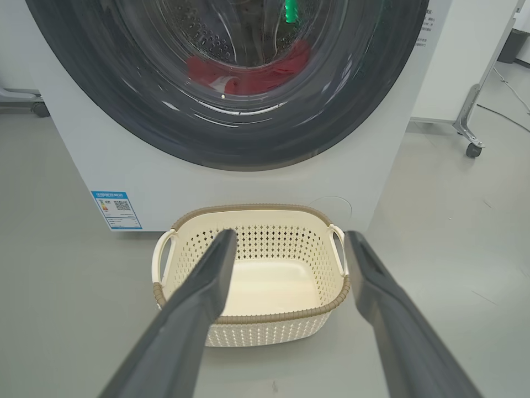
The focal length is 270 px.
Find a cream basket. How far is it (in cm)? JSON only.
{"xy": [291, 285], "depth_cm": 55.7}
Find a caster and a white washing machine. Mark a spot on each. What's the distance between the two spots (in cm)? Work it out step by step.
Caster: pixel (472, 150), depth ≈ 104.9 cm
White washing machine: pixel (227, 103), depth ≈ 42.2 cm
Difference across the image ≈ 80.8 cm
Depth difference = 104.9 − 42.2 = 62.7 cm
Distance = √(difference across the image² + depth difference²) = √(80.8² + 62.7²) = 102.3 cm
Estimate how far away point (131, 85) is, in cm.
35.9
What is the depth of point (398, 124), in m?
0.461
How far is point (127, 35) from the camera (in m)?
0.351
